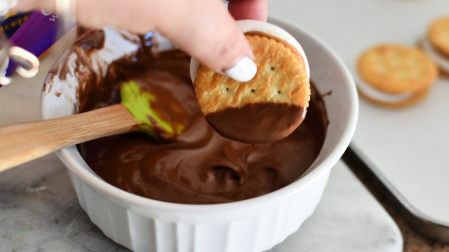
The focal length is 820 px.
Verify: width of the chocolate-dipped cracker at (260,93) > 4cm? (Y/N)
Y

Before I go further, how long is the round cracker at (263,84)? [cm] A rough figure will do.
5

